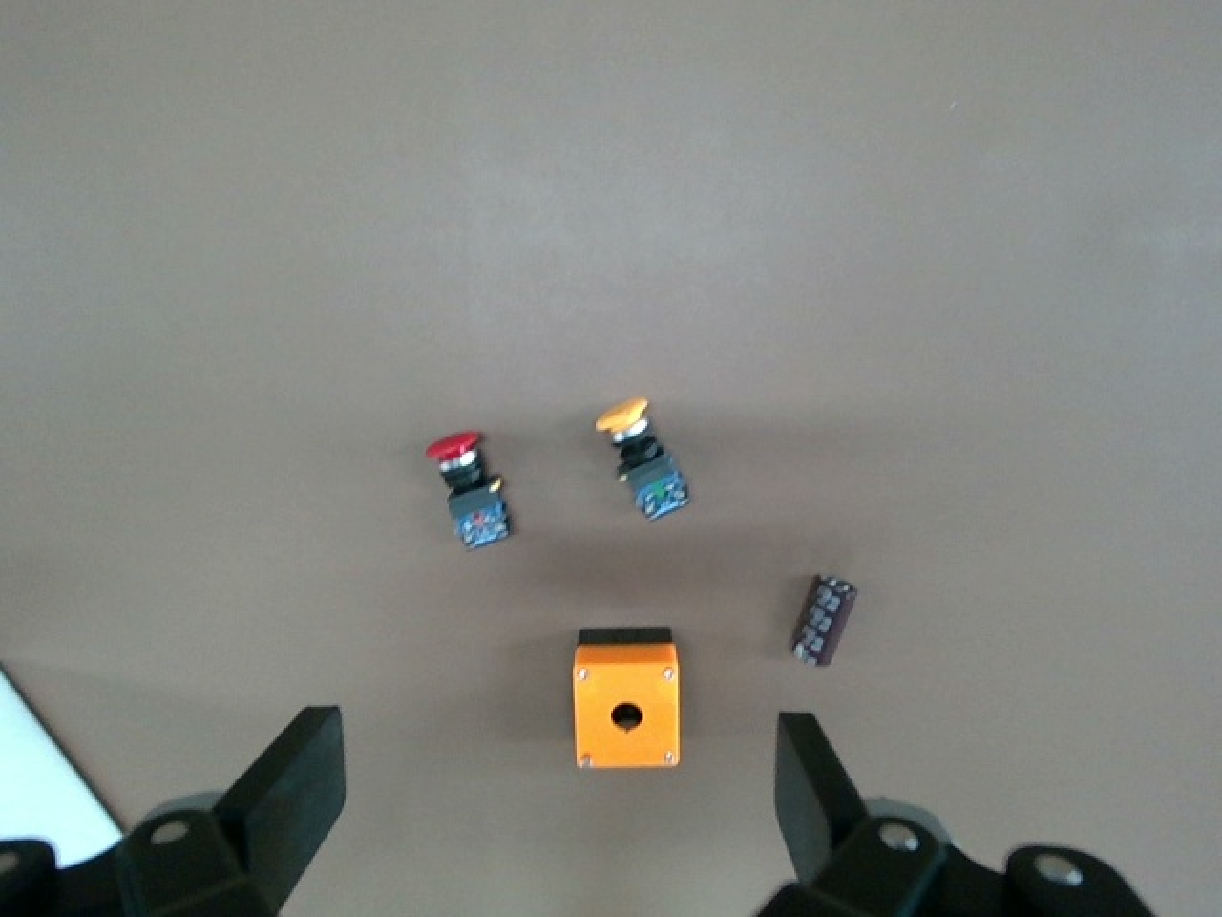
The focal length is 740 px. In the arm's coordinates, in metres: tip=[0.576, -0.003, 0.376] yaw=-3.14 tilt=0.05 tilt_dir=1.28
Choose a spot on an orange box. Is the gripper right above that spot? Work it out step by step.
Orange box: at (625, 667)
Going straight down, the gripper lands at: (602, 459)
Error right in the image: about 0.015 m
Error up in the image: about -0.135 m
Image right, in the arm's axes = (cos(yaw), sin(yaw)) = (cos(-3.14), sin(-3.14)) = (-1.000, -0.002)
Image up, in the arm's axes = (-sin(yaw), cos(yaw)) = (0.002, -1.000)
Move = error right * image right + error up * image up = 0.015 * (-1.000, -0.002) + (-0.135) * (0.002, -1.000) = (-0.015, 0.135) m
Goal = tip + move = (0.576, -0.003) + (-0.015, 0.135) = (0.561, 0.132) m
Distance to move = sqrt((-0.015)^2 + 0.135^2) = 0.136 m
Lined up (within 0.02 m)? 0.136 >= 0.02, so no
